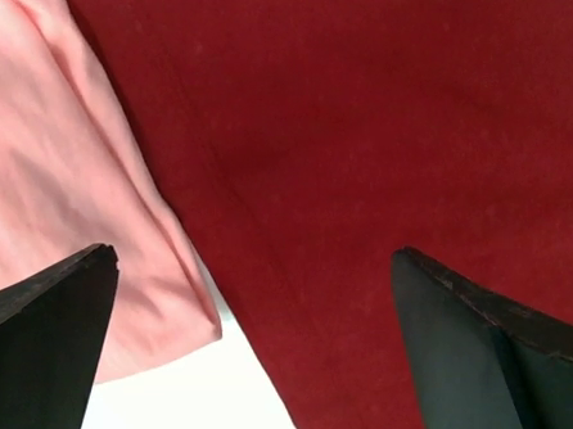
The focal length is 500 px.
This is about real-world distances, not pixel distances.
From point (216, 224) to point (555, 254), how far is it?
0.142 metres

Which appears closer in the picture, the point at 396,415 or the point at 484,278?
the point at 484,278

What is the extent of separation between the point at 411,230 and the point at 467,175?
31 millimetres

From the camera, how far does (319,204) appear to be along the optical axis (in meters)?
0.212

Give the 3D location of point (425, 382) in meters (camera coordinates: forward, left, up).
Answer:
(0.117, -0.032, -0.038)

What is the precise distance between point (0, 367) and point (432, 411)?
8.8 cm

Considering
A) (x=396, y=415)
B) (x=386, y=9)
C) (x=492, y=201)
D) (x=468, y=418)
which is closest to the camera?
(x=468, y=418)

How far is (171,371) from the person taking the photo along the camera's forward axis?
264 millimetres

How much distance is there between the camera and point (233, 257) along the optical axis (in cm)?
22.8

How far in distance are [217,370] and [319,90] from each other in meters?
0.152

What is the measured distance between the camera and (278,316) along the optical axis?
0.238 m

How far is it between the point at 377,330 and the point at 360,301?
1.7 cm

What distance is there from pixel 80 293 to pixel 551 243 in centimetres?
17.9

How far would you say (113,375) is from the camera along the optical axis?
22.9 cm

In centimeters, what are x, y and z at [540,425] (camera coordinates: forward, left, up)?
(6.8, -3.4, -2.8)

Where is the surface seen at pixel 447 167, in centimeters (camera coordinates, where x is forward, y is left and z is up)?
(19.9, -6.3, 1.9)

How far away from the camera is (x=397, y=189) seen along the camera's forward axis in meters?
0.205

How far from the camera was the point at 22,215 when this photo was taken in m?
0.194

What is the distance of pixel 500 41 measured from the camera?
7.00 inches

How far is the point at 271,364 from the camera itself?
0.822ft

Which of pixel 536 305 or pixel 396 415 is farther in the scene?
pixel 396 415

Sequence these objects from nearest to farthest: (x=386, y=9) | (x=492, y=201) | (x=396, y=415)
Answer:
(x=386, y=9), (x=492, y=201), (x=396, y=415)
